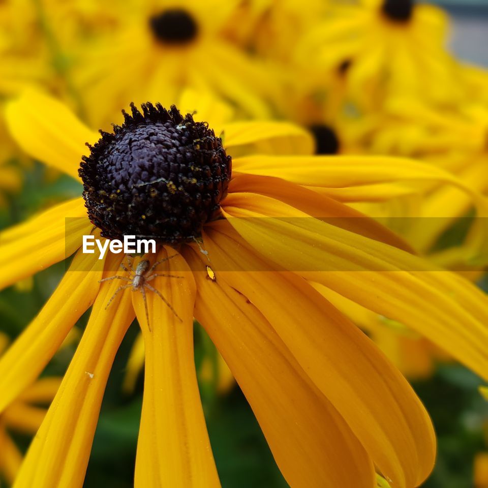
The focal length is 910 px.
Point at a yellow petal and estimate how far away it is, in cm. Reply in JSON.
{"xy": [35, 345], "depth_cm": 9.2}
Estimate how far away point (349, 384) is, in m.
0.08
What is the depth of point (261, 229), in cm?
8.5
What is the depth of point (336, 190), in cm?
9.7
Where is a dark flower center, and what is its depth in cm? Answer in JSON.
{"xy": [155, 176], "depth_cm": 9.1}
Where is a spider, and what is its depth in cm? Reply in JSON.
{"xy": [142, 281], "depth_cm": 8.8}
